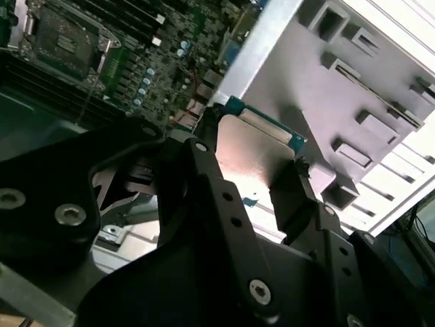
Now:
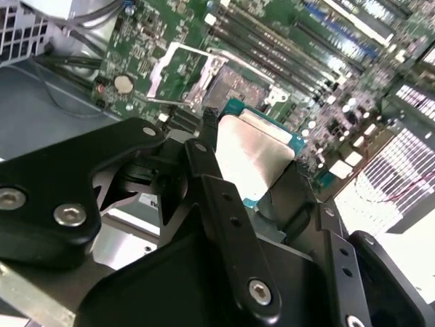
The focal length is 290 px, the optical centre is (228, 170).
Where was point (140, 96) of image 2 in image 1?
out of view
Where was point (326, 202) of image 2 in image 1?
hidden
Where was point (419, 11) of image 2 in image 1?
out of view
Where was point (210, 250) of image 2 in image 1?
on the gripper
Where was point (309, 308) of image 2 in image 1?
on the gripper
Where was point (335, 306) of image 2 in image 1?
on the gripper
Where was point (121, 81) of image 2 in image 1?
out of view
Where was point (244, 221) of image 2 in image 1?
on the gripper
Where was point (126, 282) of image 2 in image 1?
on the gripper
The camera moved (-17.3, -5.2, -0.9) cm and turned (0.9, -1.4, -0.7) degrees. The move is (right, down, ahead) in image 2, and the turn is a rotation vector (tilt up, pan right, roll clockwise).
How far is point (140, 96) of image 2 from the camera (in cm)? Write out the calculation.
Match in image 1: out of view, so can't triangulate
Estimated depth: about 33.0 cm
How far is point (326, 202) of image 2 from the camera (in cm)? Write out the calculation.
Match in image 1: hidden, so can't triangulate
Estimated depth: about 35.7 cm
